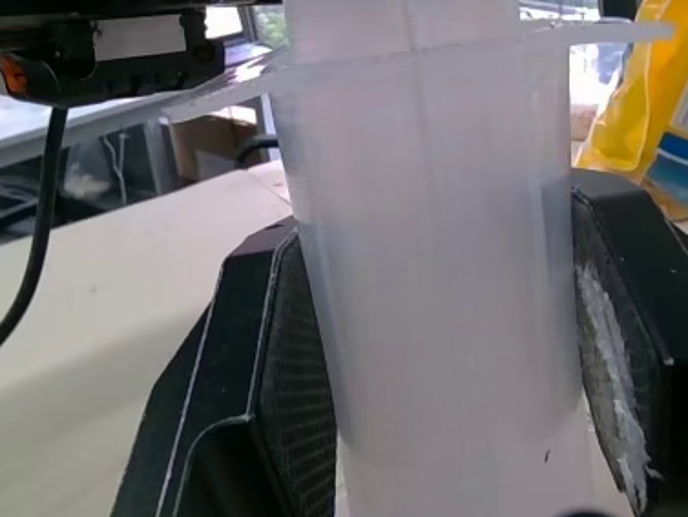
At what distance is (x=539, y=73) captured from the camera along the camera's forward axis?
7.3 centimetres

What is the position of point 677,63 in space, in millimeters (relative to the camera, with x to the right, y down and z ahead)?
(165, -96, 343)

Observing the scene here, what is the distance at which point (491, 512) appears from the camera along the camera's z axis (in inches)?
3.60

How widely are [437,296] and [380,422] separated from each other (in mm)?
18

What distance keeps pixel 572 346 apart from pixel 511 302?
11 mm

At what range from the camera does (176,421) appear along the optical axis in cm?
6.5

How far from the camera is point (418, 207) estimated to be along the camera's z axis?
77 millimetres

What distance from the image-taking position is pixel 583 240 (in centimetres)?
8.1

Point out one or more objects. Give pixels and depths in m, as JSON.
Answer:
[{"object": "syringe", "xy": [437, 284], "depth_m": 0.081}]

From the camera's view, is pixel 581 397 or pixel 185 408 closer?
pixel 185 408

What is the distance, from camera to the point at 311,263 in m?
0.084

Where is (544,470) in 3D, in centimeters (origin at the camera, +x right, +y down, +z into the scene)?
(2.5, 2.6, 9.1)

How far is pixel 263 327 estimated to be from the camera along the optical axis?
0.071m

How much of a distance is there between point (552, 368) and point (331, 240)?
1.21 inches

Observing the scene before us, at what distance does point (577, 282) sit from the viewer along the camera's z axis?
85 mm

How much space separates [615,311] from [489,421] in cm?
2.5
